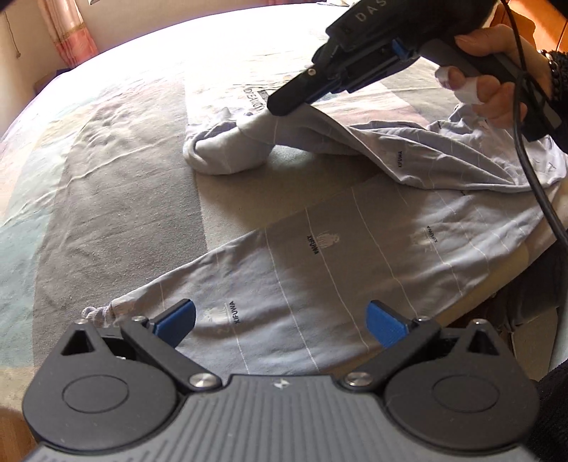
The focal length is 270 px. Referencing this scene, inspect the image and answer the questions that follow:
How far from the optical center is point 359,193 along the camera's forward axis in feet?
0.81

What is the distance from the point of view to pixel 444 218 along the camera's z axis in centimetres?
22.8

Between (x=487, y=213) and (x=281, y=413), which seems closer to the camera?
(x=281, y=413)

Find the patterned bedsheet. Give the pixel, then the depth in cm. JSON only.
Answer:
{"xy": [117, 185], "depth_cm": 27.9}

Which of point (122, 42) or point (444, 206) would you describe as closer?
point (444, 206)

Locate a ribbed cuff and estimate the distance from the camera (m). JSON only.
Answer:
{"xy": [96, 316], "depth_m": 0.183}

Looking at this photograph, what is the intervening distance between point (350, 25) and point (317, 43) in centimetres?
56.7

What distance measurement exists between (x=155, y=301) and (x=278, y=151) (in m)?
0.20

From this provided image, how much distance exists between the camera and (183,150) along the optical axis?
11.29 inches

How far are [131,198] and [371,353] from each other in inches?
11.24

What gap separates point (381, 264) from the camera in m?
0.21

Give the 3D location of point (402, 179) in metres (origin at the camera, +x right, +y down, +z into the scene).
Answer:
(0.125, -0.062, 0.248)

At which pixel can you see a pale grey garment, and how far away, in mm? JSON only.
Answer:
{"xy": [330, 256], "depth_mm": 216}

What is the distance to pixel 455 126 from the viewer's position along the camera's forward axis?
0.985 ft

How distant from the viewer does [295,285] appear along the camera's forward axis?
205mm

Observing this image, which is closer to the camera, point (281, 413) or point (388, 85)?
point (281, 413)

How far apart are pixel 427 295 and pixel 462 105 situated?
0.32 m

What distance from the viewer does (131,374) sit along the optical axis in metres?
0.06

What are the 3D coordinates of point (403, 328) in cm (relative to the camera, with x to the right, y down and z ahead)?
(4.9, 3.5, 9.4)

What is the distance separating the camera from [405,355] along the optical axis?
0.07 m

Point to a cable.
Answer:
[533, 171]
